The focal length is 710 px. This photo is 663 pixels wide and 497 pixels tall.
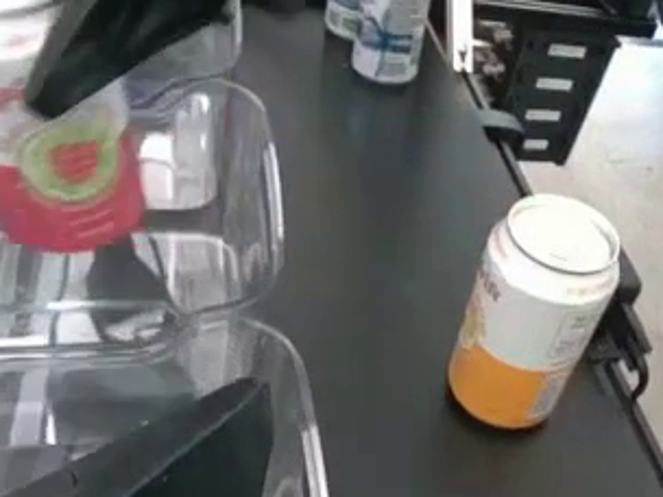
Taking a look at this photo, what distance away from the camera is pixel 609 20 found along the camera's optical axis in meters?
0.779

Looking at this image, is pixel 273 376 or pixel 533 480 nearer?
pixel 273 376

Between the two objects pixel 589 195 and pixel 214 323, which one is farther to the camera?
pixel 589 195

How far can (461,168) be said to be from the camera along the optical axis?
0.552m

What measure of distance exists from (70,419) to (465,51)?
49.1 centimetres

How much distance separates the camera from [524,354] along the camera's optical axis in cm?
33.1

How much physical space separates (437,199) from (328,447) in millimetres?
226

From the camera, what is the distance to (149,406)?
14.36 inches

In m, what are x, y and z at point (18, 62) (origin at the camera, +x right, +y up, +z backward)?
(-0.107, 0.064, -0.271)

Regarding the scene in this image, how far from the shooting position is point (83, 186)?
12.42 inches

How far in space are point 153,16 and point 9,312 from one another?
0.665 feet

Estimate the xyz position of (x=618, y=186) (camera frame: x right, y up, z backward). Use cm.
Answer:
(85.8, 18.9, -202.6)

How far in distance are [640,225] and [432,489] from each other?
1.765 meters

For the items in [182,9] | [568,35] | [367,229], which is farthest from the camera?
[568,35]

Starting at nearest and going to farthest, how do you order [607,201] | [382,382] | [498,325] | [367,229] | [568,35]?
[498,325] → [382,382] → [367,229] → [568,35] → [607,201]

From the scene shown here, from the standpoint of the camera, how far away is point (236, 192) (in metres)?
0.440

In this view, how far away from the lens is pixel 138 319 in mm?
411

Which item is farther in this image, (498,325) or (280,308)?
(280,308)

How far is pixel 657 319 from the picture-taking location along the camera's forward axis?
1.630m

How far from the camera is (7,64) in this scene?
0.866 ft

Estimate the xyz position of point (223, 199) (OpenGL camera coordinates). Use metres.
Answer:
(-0.067, 0.031, -0.478)

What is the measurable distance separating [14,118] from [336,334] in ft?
0.667

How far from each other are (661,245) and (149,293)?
1.744 metres
